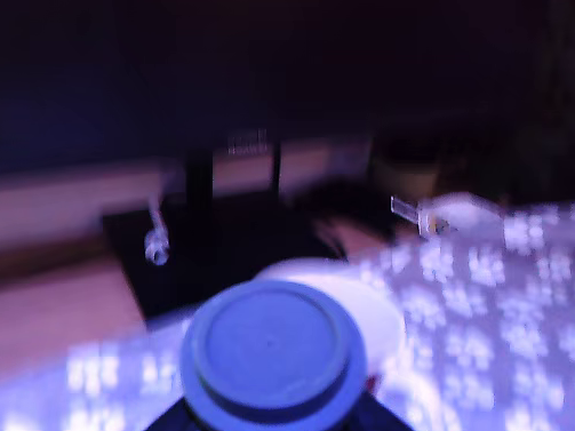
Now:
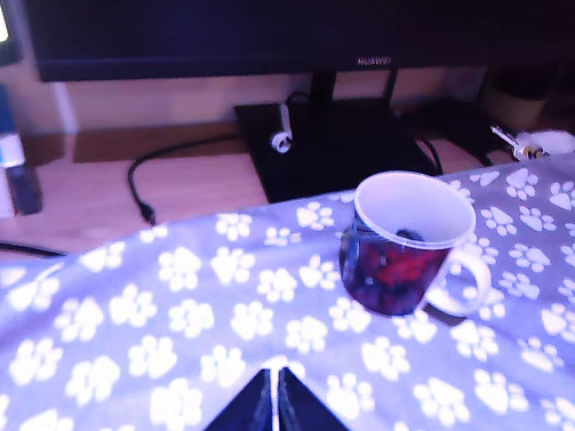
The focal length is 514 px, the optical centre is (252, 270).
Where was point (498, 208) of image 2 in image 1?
[420, 297]
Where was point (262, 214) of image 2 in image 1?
[135, 350]
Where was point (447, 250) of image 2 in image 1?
[379, 379]
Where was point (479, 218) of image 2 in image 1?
[405, 317]
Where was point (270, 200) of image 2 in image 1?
[147, 327]
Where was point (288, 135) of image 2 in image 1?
[165, 244]
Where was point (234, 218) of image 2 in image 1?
[94, 364]
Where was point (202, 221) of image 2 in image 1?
[46, 377]
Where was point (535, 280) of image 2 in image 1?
[484, 382]
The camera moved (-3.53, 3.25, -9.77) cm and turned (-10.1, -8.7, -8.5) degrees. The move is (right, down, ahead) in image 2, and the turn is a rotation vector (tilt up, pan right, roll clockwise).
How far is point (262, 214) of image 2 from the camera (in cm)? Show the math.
Match in image 1: (135, 350)
Lens distortion: small
Without the rotation = (135, 350) rotated by (10.1, 8.7, 8.5) degrees = (212, 246)
Disparity in x = 212 − 262 = -50 px
Pixels from centre = 212 − 252 = -40 px
Depth = (focal length × move right − pixels from centre × move ahead) / disparity = (514 × (-3.53) − (-40) × (-9.77)) / (-50) = (-1814.42 − 390.8) / (-50) = -2205.22 / (-50) = 44.1 cm
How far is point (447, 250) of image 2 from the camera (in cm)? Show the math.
Match in image 1: (379, 379)
Lens distortion: small
Without the rotation = (379, 379) rotated by (10.1, 8.7, 8.5) degrees = (450, 314)
Disparity in y = 314 − 250 = 64 px
Pixels from centre = 314 − 270 = 44 px
Depth = (focal length × move down − pixels from centre × move ahead) / disparity = (514 × 3.25 − 44 × (-9.77)) / 64 = (1670.5 − (-429.88)) / 64 = 2100.38 / 64 = 32.8 cm
